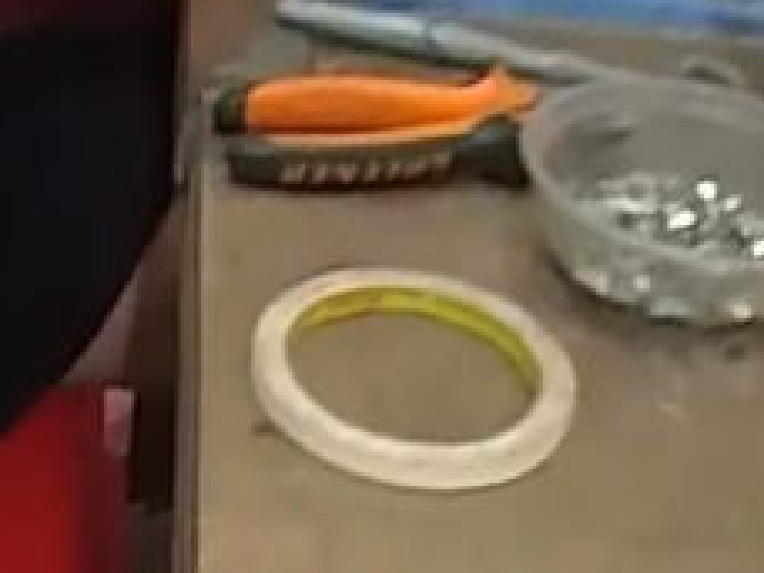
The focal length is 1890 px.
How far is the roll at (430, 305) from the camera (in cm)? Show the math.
Endpoints: (250, 341), (571, 421)
Actual size ≈ 10.1 cm
Size in the image = √((571 − 250)² + (421 − 341)²) = 331 px
Depth = focal length × actual size ÷ size in the image = 1890 × 10.1 ÷ 331 = 57.7 cm
